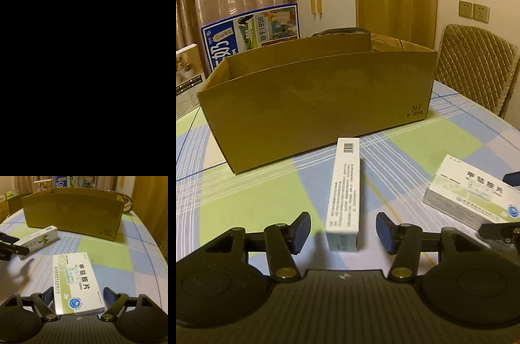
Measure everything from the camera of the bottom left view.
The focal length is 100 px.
Seen from the camera, the spot at x=120, y=274 lies at a depth of 7.8 inches.
Depth-wise, of the spot at x=97, y=308 and the spot at x=4, y=236, the nearer is the spot at x=97, y=308.
The range from the camera to the spot at x=35, y=255 is 8.5 inches.
The spot at x=43, y=287 has a depth from the camera of 6.3 inches.
Of the spot at x=82, y=217 and the spot at x=60, y=269, nearest the camera position is the spot at x=60, y=269.
The estimated distance from the spot at x=60, y=269 to the spot at x=120, y=274 is 5.0 inches.
